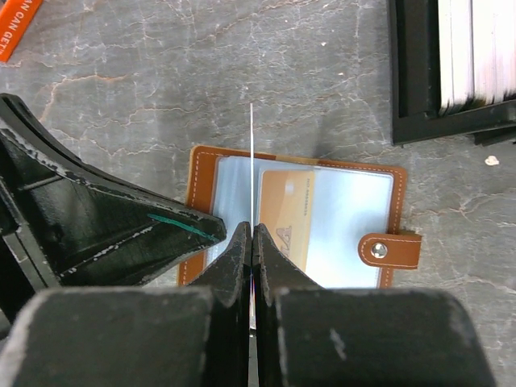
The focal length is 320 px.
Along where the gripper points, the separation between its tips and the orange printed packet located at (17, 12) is twenty-three centimetres.
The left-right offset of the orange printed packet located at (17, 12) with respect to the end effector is twenty-one centimetres to the left.
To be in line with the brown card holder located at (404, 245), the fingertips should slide nine centimetres to the right.
